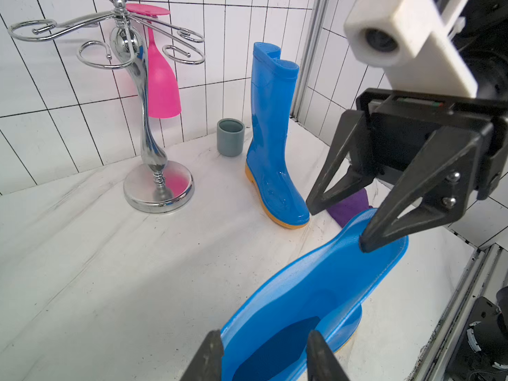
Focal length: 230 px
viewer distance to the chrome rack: 0.428 meters.
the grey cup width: 0.071 meters.
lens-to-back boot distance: 0.484 meters.
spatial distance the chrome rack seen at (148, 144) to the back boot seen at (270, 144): 0.234 meters.
